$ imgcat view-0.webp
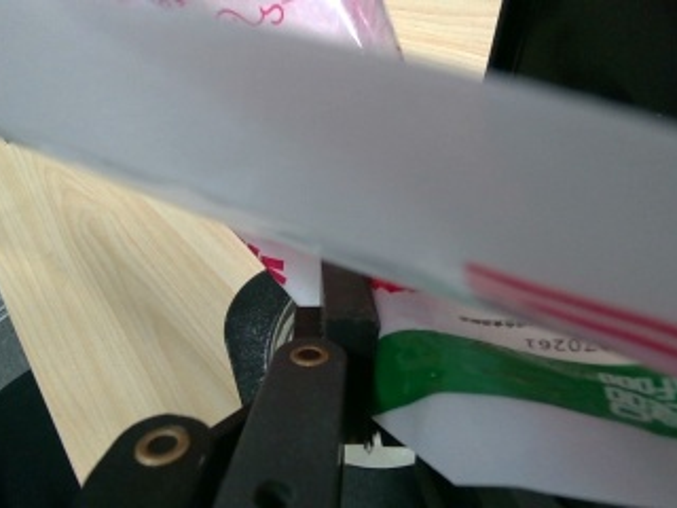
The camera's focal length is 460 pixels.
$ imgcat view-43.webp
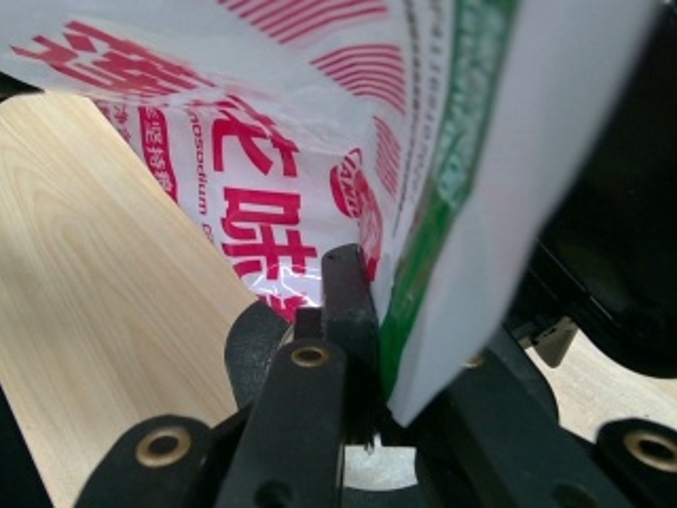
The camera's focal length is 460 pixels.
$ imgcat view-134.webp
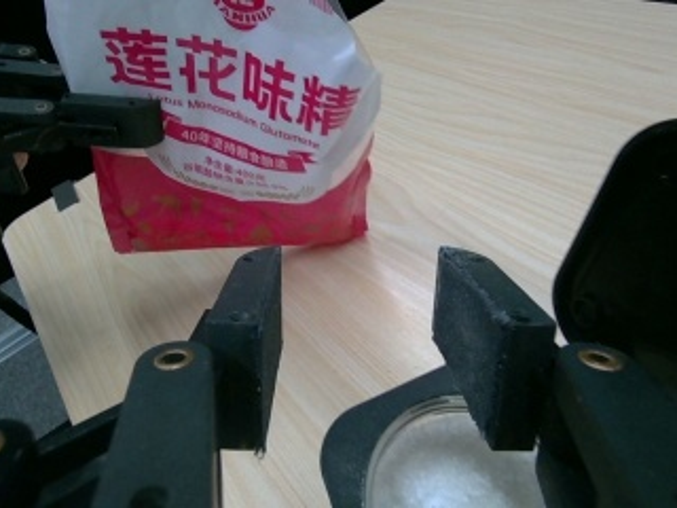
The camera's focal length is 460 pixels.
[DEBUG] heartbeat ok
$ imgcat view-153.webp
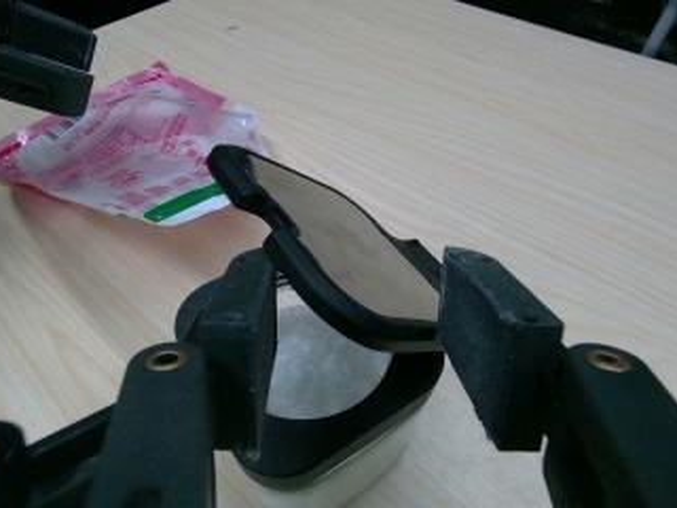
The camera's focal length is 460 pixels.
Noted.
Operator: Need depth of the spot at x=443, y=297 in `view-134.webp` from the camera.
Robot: Around 9.7 cm
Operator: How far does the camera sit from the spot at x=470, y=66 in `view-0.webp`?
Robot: Around 28.9 cm
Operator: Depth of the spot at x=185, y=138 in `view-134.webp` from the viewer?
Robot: Around 21.3 cm
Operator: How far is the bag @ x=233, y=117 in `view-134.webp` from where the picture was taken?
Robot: Around 20.5 cm
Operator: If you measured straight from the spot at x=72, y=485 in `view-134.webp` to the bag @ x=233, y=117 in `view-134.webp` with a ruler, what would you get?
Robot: Around 17.2 cm
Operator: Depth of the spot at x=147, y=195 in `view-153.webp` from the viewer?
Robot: Around 23.4 cm
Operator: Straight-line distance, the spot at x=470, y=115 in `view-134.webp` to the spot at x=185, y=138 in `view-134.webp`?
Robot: Around 25.6 cm
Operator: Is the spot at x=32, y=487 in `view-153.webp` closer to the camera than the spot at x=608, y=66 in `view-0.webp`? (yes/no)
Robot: Yes
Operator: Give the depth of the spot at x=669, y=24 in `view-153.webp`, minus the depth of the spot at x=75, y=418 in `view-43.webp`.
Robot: 113.2 cm
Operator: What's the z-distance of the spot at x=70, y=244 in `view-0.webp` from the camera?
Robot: Around 29.2 cm
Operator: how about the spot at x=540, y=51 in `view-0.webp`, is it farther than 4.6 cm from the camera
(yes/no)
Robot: Yes
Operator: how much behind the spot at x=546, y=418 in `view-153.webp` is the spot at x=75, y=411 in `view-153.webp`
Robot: Around 13.9 cm
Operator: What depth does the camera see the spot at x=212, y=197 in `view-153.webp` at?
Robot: Around 22.5 cm
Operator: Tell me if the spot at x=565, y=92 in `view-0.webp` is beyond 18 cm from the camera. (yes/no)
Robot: No
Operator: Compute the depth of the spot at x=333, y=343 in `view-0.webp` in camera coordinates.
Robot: Around 7.3 cm
